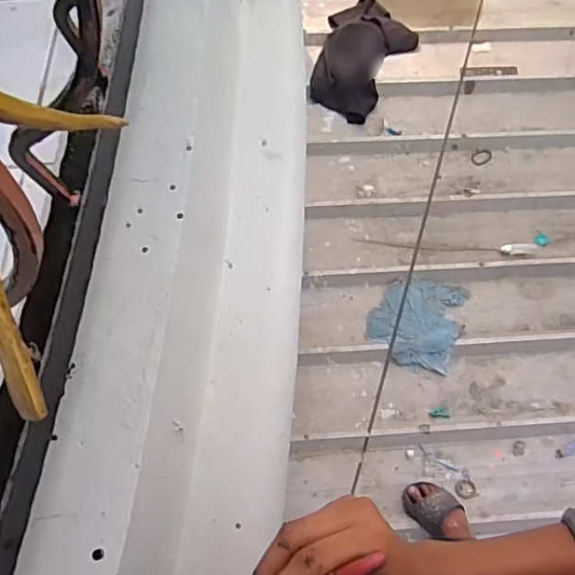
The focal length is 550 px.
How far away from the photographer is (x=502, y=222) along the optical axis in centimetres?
169.5

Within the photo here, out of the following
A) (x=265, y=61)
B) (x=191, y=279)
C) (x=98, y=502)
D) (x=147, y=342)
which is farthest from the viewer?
(x=265, y=61)

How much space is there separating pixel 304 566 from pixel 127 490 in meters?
0.177

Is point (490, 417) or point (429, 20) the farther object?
point (429, 20)

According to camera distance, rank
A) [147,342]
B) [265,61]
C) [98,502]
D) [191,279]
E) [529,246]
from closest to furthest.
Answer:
[98,502], [147,342], [191,279], [265,61], [529,246]

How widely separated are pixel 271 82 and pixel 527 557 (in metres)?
0.623

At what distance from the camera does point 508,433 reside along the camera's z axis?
1.434 m

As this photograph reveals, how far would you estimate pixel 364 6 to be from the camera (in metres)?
2.149

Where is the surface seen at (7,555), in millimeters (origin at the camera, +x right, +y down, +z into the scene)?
(-182, 177, 365)

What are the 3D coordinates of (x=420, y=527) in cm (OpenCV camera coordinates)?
(33.9, 61.5, 130.6)

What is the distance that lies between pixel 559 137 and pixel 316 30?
0.981 metres

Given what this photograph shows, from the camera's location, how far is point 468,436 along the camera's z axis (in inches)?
56.68

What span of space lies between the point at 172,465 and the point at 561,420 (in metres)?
1.305

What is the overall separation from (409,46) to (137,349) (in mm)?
1941

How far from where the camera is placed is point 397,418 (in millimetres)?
1485

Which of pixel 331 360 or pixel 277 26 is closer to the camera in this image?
pixel 277 26

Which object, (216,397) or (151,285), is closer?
(151,285)

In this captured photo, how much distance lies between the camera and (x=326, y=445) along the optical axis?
4.744 feet

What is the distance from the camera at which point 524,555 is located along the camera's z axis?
0.355 metres

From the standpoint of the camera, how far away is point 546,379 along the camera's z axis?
1.501 meters

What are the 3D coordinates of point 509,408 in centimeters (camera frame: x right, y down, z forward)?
(63.6, 34.7, 147.6)

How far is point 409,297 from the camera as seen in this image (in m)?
1.610

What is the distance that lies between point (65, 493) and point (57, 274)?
0.541 feet
